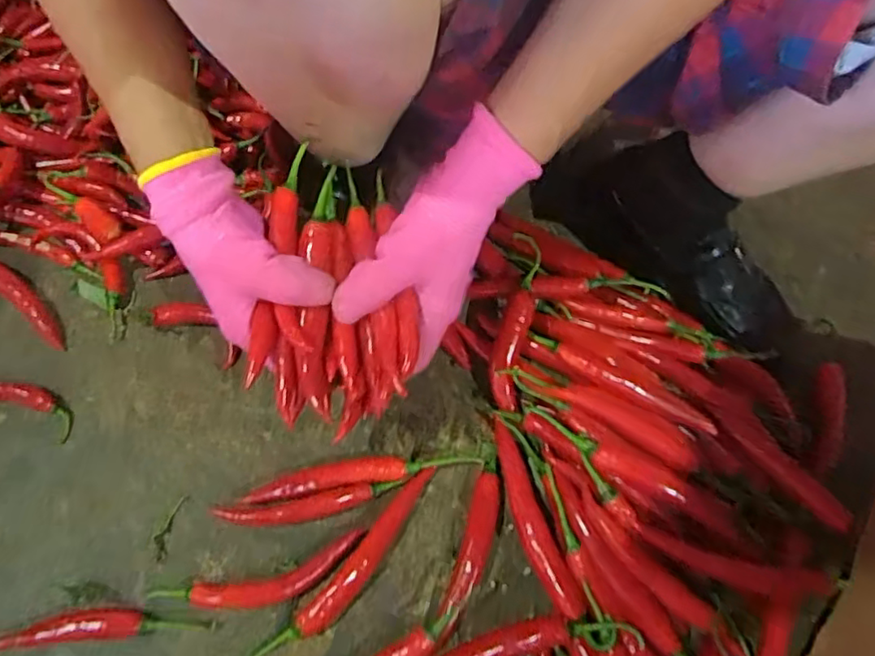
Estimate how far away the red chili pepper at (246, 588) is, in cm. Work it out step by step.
Opposite edges: (150, 596), (367, 529)
Real span ≈ 16.2 cm
Apparent span = √((367 − 150)² + (596 − 529)²) = 227 px
Focal length ≈ 610 px
Distance = focal length × real span / apparent span = 610 × 16.2 / 227 = 43.5 cm
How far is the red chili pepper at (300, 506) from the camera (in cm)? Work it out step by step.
Opposite edges: (214, 514), (402, 483)
Real span ≈ 14.4 cm
Apparent span = √((402 − 214)² + (514 − 483)²) = 191 px
Distance = focal length × real span / apparent span = 610 × 14.4 / 191 = 46.0 cm
